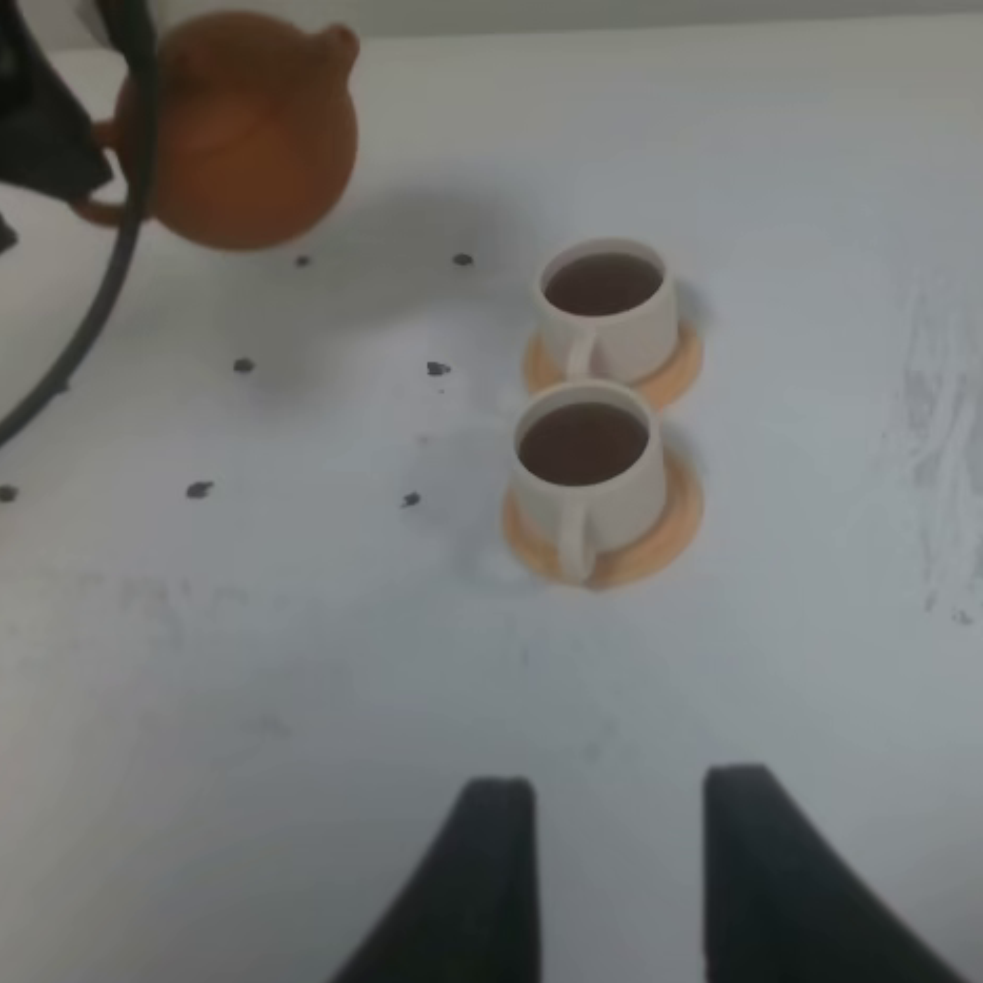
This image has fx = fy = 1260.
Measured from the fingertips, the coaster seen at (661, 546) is 327 mm away.
